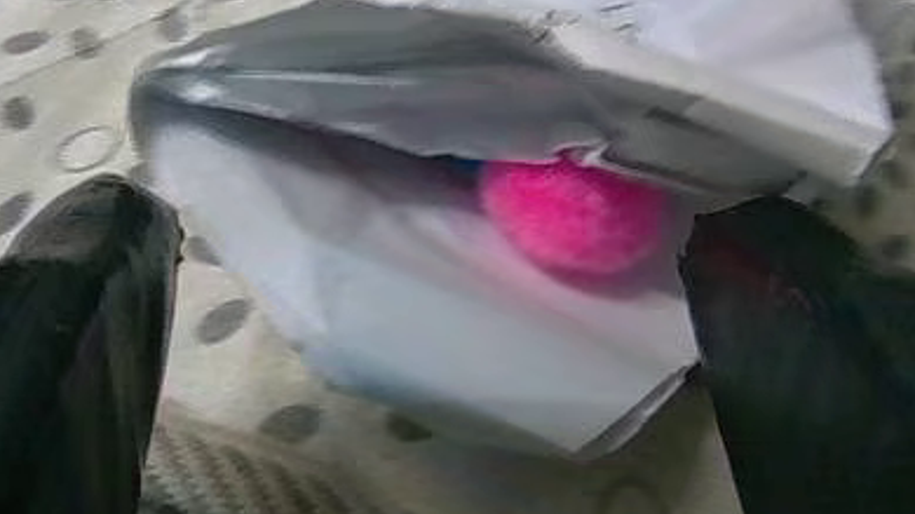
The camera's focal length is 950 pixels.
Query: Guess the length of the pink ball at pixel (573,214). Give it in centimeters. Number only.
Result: 2.0
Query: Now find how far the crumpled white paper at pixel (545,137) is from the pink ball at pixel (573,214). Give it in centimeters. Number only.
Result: 0.9
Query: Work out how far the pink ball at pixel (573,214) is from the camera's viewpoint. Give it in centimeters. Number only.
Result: 10.4
